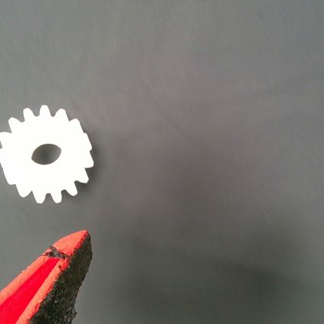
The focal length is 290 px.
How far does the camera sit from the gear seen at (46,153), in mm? about 160 millimetres
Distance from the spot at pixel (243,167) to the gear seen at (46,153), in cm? about 11.3 centimetres
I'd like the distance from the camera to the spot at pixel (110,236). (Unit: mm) about 170 millimetres
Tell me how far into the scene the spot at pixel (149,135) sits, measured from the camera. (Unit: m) about 0.172 metres
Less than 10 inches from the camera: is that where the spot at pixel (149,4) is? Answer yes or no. yes
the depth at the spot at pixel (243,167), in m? about 0.177 metres
